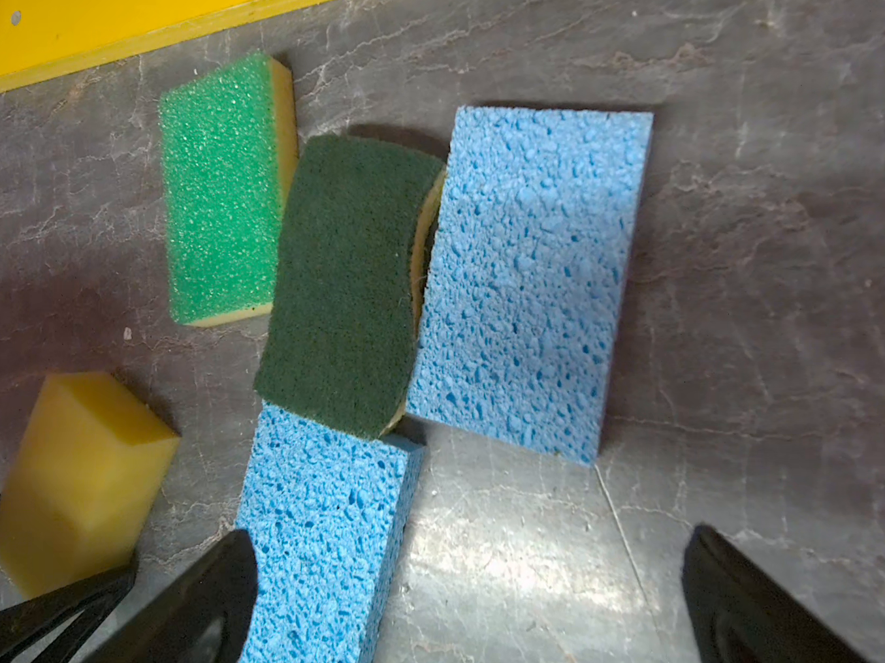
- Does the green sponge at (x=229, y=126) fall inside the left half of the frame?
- yes
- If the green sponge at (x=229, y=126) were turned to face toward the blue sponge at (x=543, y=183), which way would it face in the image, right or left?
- right
